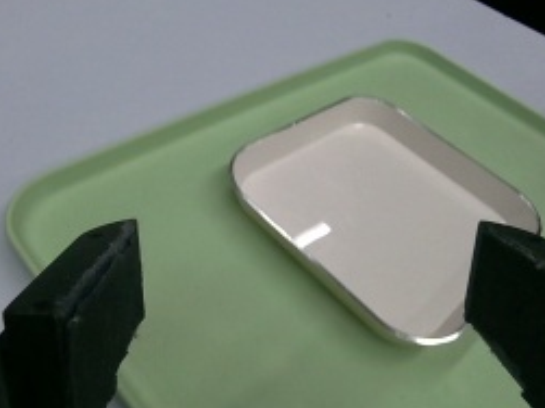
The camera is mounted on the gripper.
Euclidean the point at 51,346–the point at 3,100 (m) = 0.29
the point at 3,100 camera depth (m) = 0.30
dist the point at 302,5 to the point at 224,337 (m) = 0.37
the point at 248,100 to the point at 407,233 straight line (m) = 0.14
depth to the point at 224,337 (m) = 0.22
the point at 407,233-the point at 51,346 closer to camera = point at 51,346
